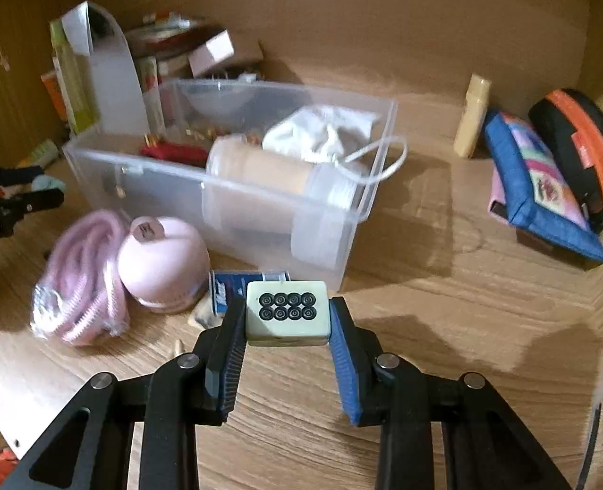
Ranking the cream bottle seen at (471, 116) and the white cloth bag seen at (323, 130) by depth, the farther comes out as the cream bottle.
The depth of the blue card packet seen at (227, 287) is 164 mm.
Measured from the camera, pixel (122, 18) sits behind the pink dome seen at (163, 260) by 168 mm.
A straight line from the cream bottle seen at (471, 116) to pixel (319, 303) would be 288 mm long.
